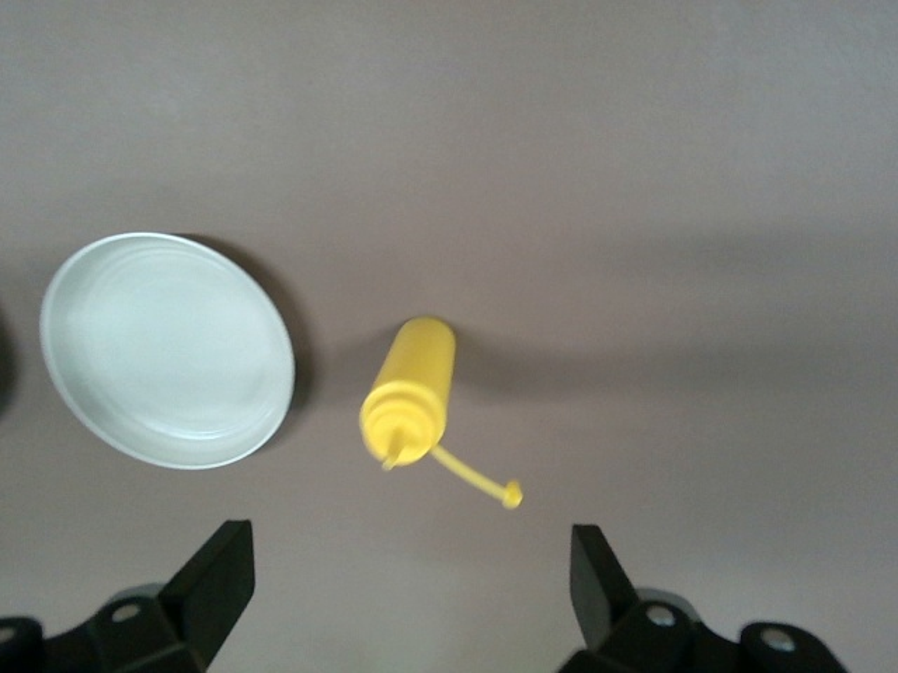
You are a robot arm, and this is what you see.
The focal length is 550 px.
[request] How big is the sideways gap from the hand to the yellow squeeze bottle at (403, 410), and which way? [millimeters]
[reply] Left: 14 millimeters
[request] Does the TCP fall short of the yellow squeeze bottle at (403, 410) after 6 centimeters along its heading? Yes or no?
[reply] Yes
